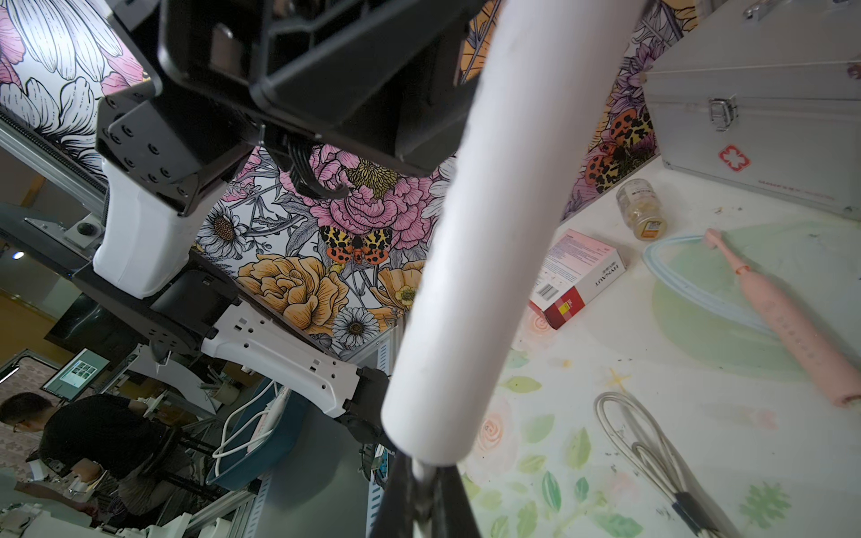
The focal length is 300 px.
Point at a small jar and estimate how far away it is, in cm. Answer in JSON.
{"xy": [640, 210], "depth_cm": 43.0}
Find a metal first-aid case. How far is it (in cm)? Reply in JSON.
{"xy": [755, 106], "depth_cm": 32.3}
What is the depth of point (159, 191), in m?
0.203
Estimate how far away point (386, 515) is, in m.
0.065
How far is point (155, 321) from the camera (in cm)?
31.8
